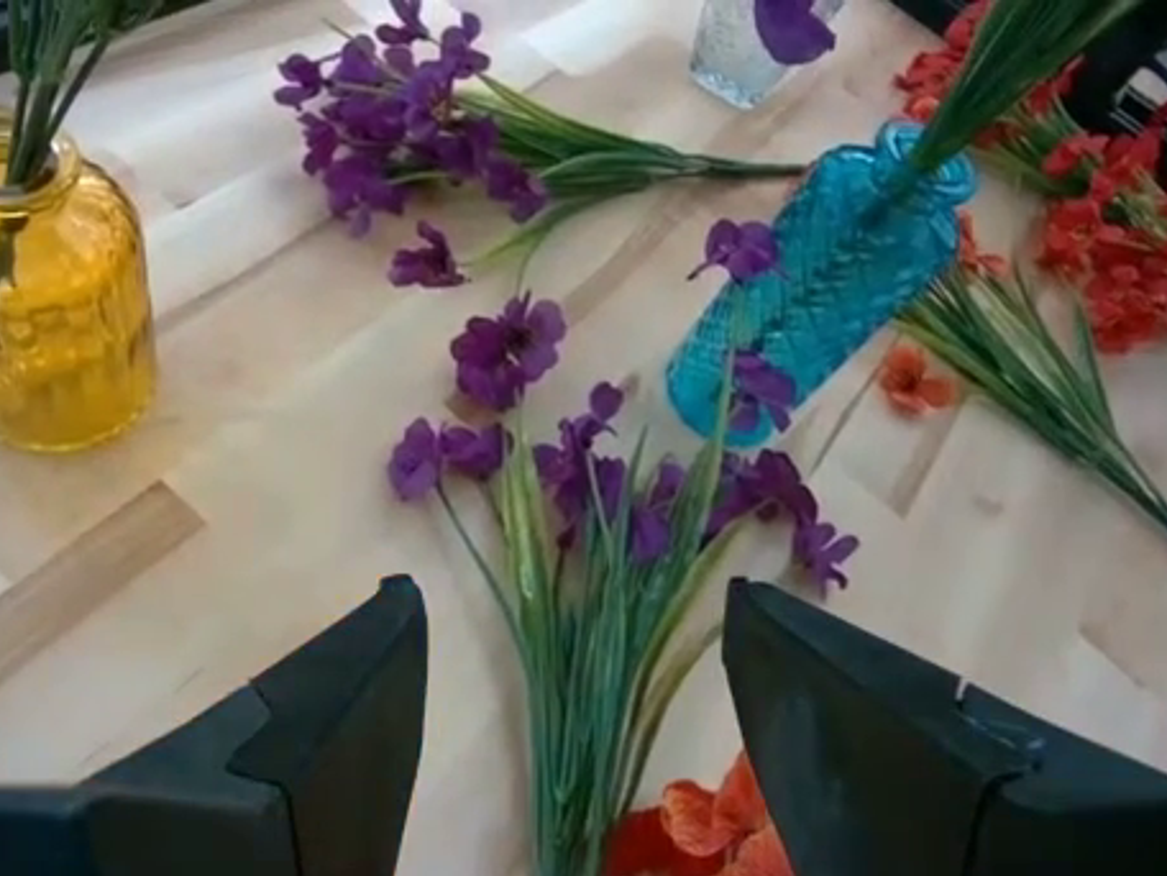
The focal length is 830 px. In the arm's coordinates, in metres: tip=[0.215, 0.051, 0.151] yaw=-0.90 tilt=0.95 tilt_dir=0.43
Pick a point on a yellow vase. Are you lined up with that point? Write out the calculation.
Yellow vase: pixel (24, 283)
Where the gripper would land, going straight down: (373, 819)
Gap right in the image ≈ -0.112 m
Gap up in the image ≈ 0.111 m
Image right, in the arm's axes = (cos(yaw), sin(yaw)) = (cos(-0.90), sin(-0.90)) = (0.622, -0.783)
Image up, in the arm's axes = (-sin(yaw), cos(yaw)) = (0.783, 0.622)
Move = gap right × image right + gap up × image up = -0.112 × (0.622, -0.783) + 0.111 × (0.783, 0.622) = (0.017, 0.157) m
Target = tip + move = (0.215, 0.051) + (0.017, 0.157) = (0.232, 0.208) m
Distance to move = √(0.017² + 0.157²) = 0.158 m
Lined up (within 0.02 m)? 0.158 ≥ 0.02, so no
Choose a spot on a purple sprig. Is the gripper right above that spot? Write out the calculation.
Purple sprig: pixel (582, 523)
Where the gripper would land, going straight down: (373, 819)
Gap right in the image ≈ 0.065 m
Gap up in the image ≈ 0.101 m
Image right, in the arm's axes = (cos(yaw), sin(yaw)) = (cos(-0.90), sin(-0.90)) = (0.622, -0.783)
Image up, in the arm's axes = (-sin(yaw), cos(yaw)) = (0.783, 0.622)
Move = gap right × image right + gap up × image up = 0.065 × (0.622, -0.783) + 0.101 × (0.783, 0.622) = (0.120, 0.012) m
Target = tip + move = (0.215, 0.051) + (0.120, 0.012) = (0.335, 0.063) m
Distance to move = √(0.120² + 0.012²) = 0.121 m
Lined up (within 0.02 m)? 0.121 ≥ 0.02, so no
